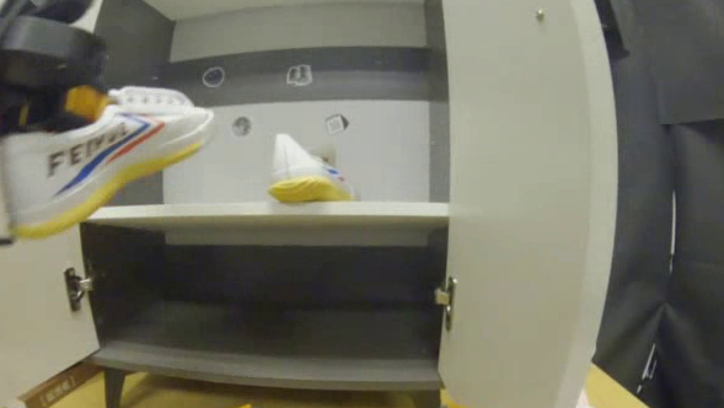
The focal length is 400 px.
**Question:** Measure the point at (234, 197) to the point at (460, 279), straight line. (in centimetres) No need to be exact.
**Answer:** 47

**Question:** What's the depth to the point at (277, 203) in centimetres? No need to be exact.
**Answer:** 41

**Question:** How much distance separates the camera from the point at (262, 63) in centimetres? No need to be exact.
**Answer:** 68

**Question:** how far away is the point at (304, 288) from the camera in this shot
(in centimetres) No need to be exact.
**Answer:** 68

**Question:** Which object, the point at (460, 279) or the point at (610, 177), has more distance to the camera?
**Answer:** point at (460, 279)

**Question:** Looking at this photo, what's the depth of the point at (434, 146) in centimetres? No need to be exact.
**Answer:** 63

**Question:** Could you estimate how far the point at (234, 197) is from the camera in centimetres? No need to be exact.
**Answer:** 68

